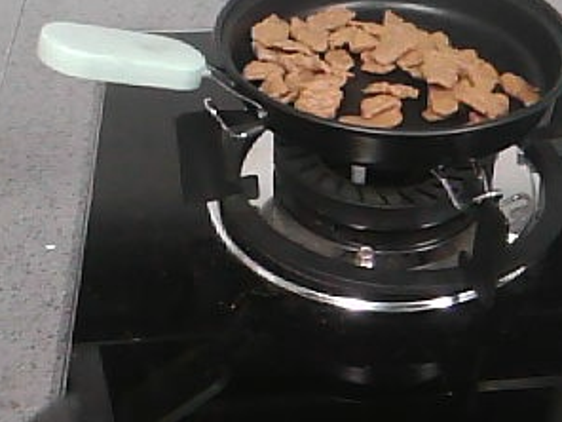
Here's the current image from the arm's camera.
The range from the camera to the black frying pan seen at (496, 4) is 0.459 m.
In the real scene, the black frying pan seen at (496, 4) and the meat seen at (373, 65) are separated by 0.076 m, point to point.
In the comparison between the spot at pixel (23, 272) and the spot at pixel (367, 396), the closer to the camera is the spot at pixel (367, 396).
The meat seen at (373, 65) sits 0.435 m from the camera.
